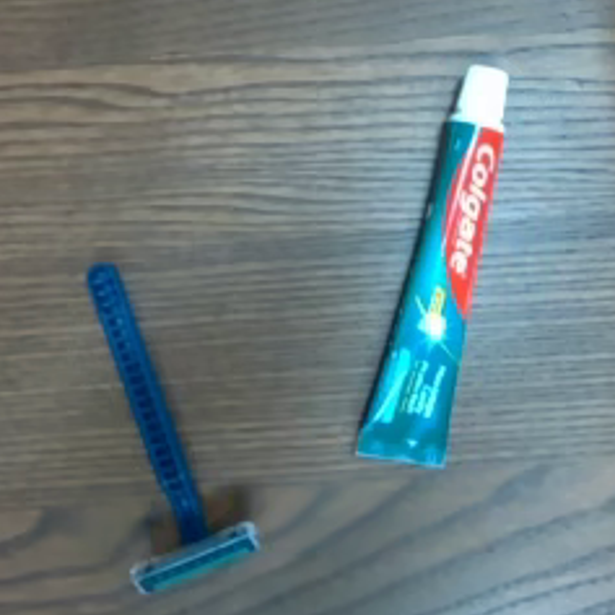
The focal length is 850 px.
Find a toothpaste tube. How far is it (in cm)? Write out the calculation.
Position in the image: (408, 413)
Opposite edges: (399, 460), (473, 65)
Apparent size = sqrt((473 - 399)**2 + (460 - 65)**2) = 402 px
Real size ~ 14.5 cm
Depth = focal length * real size / apparent size = 850 * 14.5 / 402 = 30.7 cm
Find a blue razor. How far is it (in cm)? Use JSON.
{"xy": [211, 551], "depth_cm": 28.5}
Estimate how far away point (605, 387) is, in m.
0.316
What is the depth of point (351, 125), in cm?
32.4
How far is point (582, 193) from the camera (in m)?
0.325
